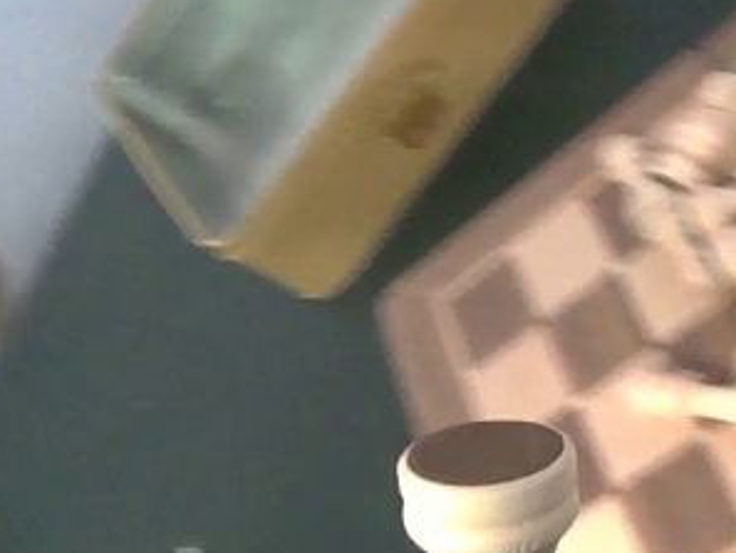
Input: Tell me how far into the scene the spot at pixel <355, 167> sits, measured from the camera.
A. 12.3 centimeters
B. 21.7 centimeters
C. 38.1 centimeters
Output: C. 38.1 centimeters
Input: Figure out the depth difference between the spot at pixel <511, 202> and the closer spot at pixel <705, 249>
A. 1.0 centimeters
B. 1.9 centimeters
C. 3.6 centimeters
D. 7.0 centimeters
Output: D. 7.0 centimeters
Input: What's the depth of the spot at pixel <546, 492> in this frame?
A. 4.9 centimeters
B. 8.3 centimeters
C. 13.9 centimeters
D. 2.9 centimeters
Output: B. 8.3 centimeters
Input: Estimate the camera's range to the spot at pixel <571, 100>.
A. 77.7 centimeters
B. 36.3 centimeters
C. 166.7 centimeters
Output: B. 36.3 centimeters
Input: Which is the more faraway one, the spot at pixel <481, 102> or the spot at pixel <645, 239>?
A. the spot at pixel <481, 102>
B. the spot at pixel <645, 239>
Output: A. the spot at pixel <481, 102>
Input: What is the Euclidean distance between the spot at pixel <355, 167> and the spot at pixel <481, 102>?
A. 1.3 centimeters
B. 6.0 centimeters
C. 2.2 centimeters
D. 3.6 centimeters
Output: B. 6.0 centimeters
